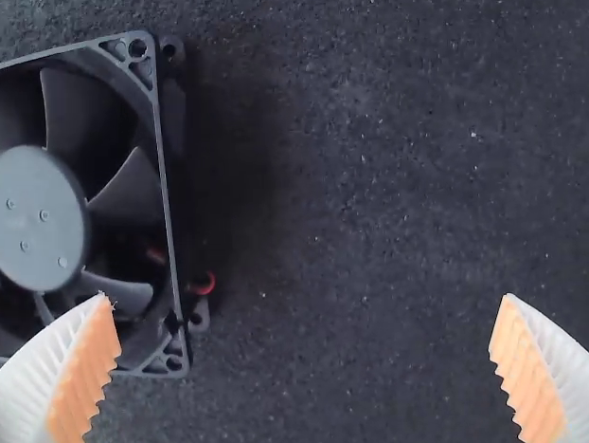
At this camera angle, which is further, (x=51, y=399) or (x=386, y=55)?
(x=386, y=55)

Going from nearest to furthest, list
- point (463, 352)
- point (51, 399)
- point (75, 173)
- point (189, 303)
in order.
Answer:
point (51, 399)
point (75, 173)
point (189, 303)
point (463, 352)

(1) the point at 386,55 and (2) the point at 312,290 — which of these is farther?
(2) the point at 312,290

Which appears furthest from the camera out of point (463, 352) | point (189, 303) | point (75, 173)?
point (463, 352)

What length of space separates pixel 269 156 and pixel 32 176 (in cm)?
7.1

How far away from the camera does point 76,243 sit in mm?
131

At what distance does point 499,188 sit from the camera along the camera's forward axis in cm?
15.3

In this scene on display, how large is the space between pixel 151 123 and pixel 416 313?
0.103 m

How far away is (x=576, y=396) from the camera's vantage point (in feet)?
0.289

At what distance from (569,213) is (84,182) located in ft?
0.498

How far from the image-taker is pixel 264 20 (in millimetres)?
143

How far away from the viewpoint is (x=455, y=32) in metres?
0.140

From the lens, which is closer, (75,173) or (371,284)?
(75,173)

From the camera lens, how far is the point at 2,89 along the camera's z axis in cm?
12.3

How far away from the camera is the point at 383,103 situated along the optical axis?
0.148 m

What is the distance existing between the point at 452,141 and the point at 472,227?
0.028 meters

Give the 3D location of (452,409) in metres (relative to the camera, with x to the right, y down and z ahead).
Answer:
(0.060, 0.071, 0.178)

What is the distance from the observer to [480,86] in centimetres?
14.5

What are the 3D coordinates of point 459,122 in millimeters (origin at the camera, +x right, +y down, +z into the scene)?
(50, -30, 148)

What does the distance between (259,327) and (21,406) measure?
0.316 ft

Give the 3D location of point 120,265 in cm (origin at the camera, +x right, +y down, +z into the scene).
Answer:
(-5.2, 1.3, 14.8)

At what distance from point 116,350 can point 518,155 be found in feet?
0.433

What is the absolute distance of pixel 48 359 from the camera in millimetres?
101
